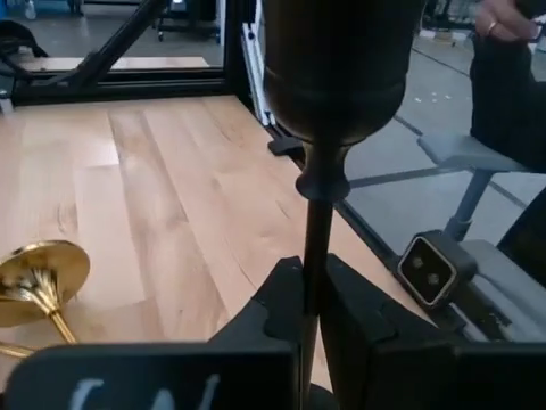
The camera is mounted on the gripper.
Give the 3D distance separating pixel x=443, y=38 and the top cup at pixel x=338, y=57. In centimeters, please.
616.4 cm.
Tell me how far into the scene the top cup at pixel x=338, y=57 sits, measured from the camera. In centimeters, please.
6.8 cm.
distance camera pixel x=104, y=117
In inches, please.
18.6 in.
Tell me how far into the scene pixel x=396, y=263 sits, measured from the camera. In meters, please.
0.327 m.
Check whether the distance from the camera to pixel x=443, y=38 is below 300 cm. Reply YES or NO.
NO.
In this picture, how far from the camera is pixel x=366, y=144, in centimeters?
232.2 cm.
